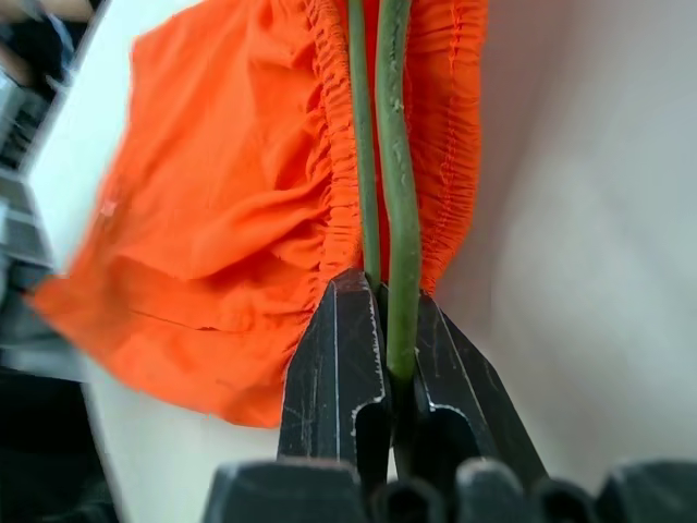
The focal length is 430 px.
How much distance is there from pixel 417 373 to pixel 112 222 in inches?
11.70

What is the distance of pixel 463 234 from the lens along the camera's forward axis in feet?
0.35

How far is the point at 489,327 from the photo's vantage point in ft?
0.40

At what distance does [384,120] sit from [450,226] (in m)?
0.05

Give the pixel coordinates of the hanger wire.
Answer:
[394, 163]

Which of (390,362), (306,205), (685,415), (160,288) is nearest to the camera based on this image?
(390,362)

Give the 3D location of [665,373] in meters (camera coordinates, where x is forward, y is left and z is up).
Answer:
(0.097, -0.074, -0.026)

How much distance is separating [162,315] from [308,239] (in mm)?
116

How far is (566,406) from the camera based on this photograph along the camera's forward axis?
107mm

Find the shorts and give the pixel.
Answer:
(219, 218)

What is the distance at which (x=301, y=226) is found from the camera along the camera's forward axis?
132 millimetres

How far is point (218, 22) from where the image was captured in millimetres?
260

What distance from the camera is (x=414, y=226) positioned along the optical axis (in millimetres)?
63

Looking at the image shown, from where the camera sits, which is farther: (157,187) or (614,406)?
(157,187)

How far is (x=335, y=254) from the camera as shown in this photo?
10.9 cm

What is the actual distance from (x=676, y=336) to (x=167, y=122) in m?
0.28

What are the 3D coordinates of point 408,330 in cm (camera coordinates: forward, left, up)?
(6.4, -1.0, -1.0)

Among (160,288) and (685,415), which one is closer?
(685,415)

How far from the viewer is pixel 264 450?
0.14 meters
